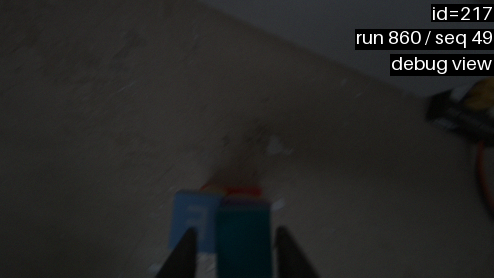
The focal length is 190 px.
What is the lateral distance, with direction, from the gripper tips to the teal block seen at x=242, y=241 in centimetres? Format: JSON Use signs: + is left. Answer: {"left_cm": -0.4}
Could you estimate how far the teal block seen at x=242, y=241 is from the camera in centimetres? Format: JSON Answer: {"result_cm": 9.5}
